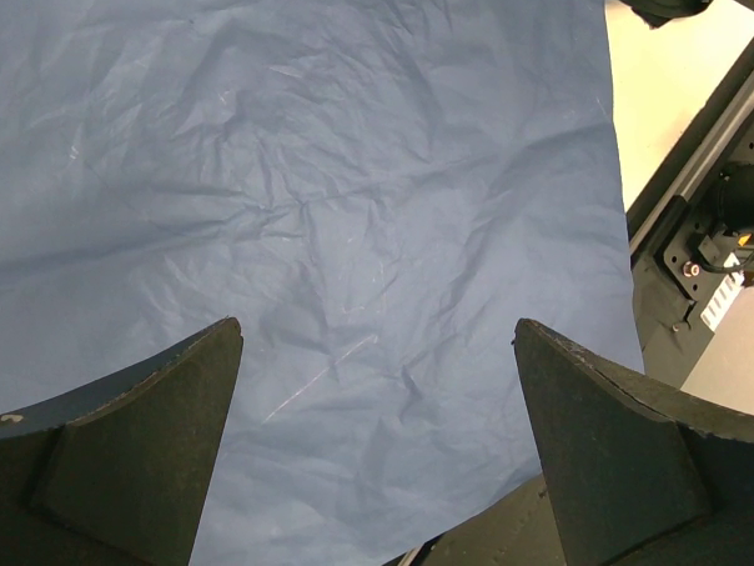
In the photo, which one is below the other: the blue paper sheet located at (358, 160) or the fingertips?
The fingertips.
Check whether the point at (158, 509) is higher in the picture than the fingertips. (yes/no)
No.
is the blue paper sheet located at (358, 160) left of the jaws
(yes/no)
Yes.
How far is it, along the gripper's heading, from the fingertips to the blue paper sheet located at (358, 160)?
18.5 centimetres.
